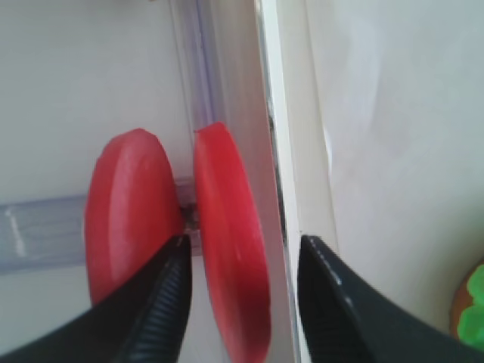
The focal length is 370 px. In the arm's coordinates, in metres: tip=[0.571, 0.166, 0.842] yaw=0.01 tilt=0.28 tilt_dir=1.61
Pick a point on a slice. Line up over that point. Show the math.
Slice: at (133, 215)
Spot straight below the gripper: (246, 250)
Gap right in the image: about -0.031 m
Gap up in the image: about 0.016 m
Image right, in the arm's axes = (cos(yaw), sin(yaw)) = (cos(0.01), sin(0.01)) = (1.000, 0.010)
Image up, in the arm's axes = (-sin(yaw), cos(yaw)) = (-0.010, 1.000)
Move = gap right * image right + gap up * image up = -0.031 * (1.000, 0.010) + 0.016 * (-0.010, 1.000) = (-0.031, 0.016) m
Target = tip + move = (0.571, 0.166) + (-0.031, 0.016) = (0.540, 0.182) m
Length of the move = sqrt((-0.031)^2 + 0.016^2) = 0.035 m
Lined up to begin with (within 0.02 m)? 0.035 >= 0.02, so no
